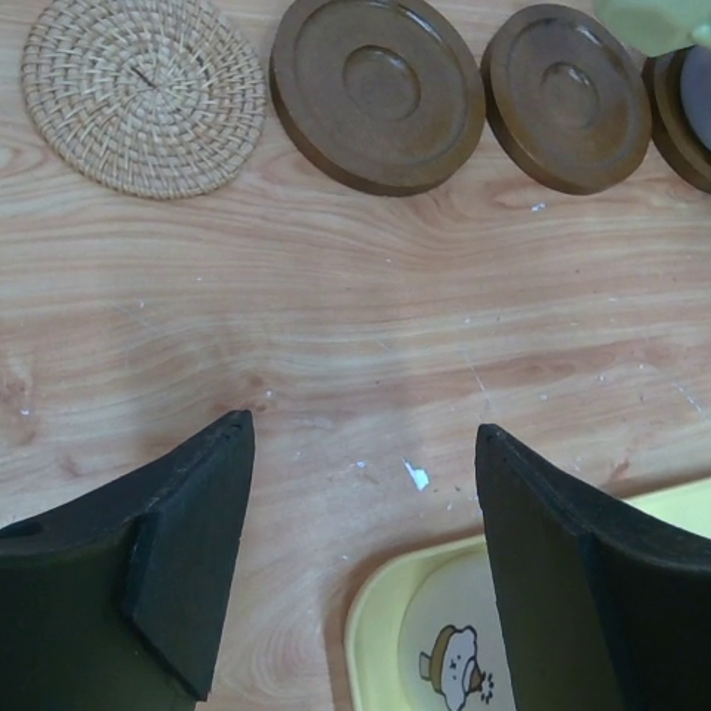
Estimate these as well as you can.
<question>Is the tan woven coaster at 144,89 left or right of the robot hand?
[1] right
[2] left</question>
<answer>[2] left</answer>
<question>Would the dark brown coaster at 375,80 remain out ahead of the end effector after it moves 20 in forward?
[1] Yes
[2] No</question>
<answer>[2] No</answer>
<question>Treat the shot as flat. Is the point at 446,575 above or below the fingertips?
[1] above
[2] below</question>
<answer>[2] below</answer>
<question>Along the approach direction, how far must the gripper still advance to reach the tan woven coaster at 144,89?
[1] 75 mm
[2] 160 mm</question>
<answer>[2] 160 mm</answer>
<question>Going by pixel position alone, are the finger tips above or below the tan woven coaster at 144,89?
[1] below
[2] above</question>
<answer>[1] below</answer>
